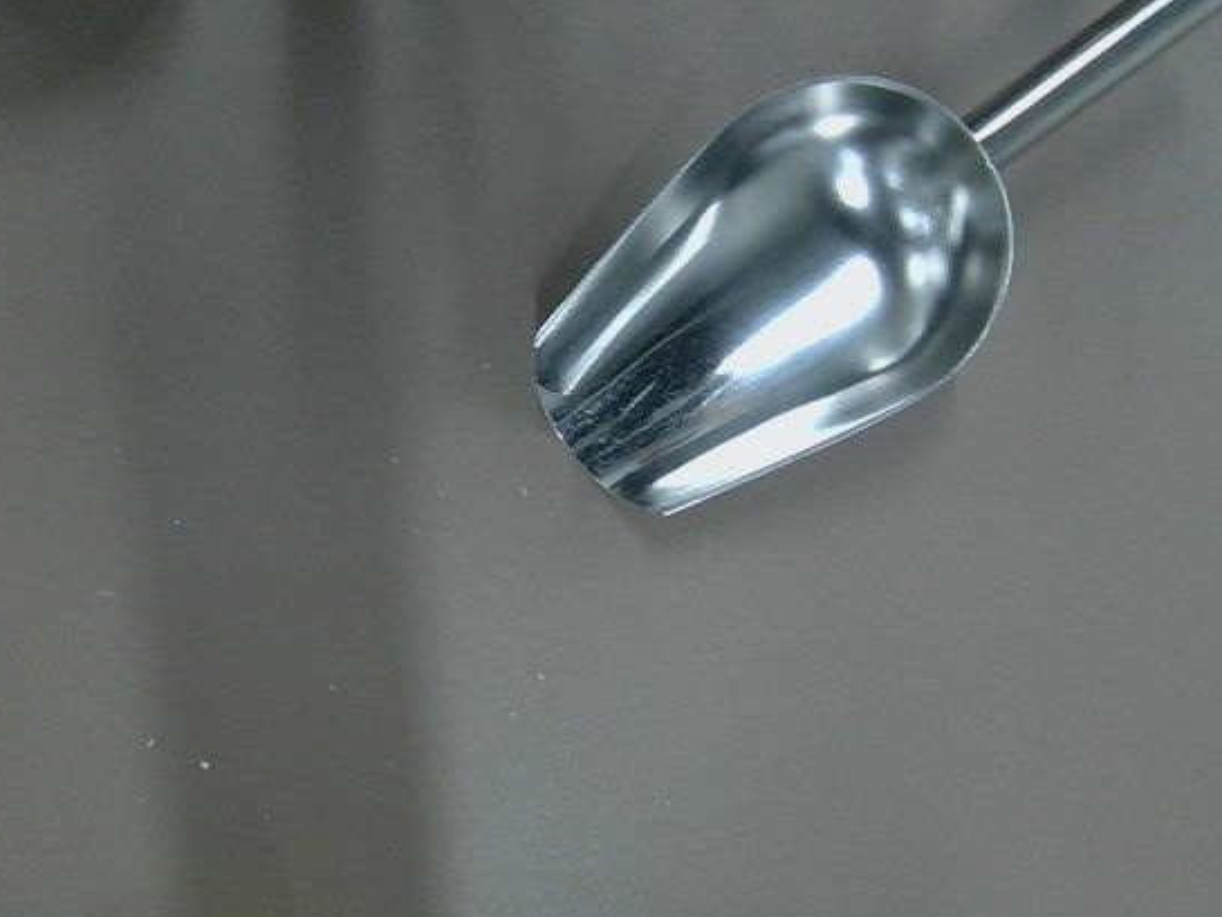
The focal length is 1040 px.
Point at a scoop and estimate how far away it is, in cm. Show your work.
Position in the image: (812, 276)
Edges: (801, 85), (1004, 288)
Span in pixels = √((1004 - 801)² + (288 - 85)²) = 287 px
Actual span ≈ 8.1 cm
Distance = focal length × actual span / span in pixels = 1040 × 8.1 / 287 = 29.4 cm
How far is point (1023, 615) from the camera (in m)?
0.346
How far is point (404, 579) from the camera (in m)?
0.344
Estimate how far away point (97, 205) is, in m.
0.332
